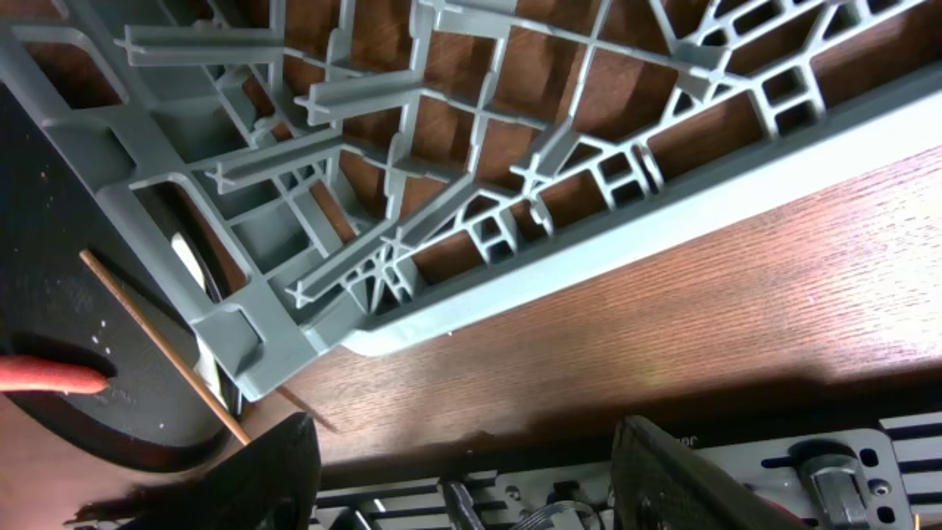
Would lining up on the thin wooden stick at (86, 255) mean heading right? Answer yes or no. no
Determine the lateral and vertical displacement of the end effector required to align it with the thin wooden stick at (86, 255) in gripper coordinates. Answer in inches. 11.8 in left; 3.0 in down
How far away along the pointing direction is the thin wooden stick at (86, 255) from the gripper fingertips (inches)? about 10.5 in
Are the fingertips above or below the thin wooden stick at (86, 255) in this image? below
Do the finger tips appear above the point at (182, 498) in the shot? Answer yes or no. yes
